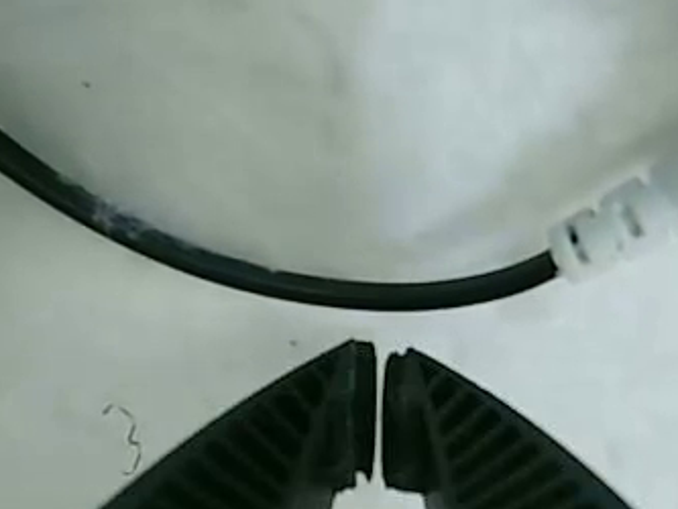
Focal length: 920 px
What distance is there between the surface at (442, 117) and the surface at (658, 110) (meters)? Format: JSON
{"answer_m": 0.030}
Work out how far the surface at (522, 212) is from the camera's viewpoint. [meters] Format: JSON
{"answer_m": 0.134}
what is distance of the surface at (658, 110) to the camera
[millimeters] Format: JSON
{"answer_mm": 124}
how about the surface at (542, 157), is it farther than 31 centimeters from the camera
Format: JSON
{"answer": false}
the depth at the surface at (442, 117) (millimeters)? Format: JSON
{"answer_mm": 130}
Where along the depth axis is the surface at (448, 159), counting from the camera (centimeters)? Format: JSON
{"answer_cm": 13.2}
